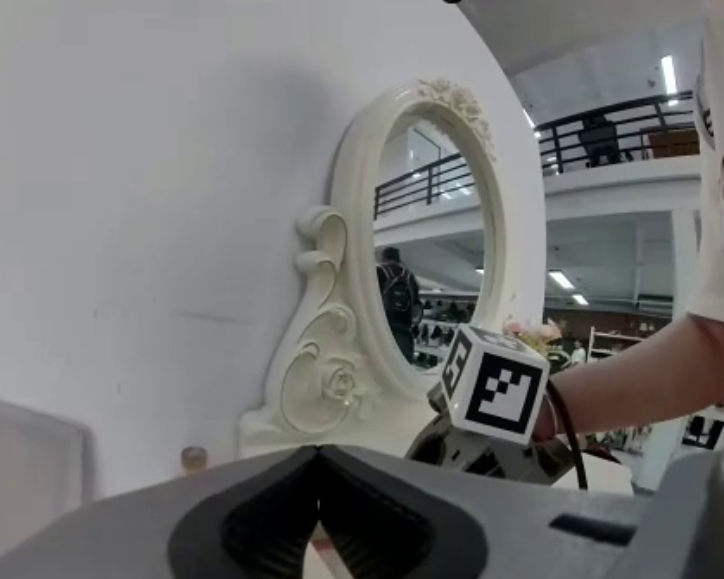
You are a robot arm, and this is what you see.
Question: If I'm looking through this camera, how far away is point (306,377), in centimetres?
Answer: 33.2

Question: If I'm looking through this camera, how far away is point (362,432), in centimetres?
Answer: 39.8

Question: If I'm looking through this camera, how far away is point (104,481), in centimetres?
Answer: 17.9

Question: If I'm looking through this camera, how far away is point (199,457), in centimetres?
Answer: 21.9

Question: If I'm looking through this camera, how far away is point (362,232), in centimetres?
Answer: 37.5

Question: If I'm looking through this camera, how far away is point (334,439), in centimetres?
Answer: 36.2

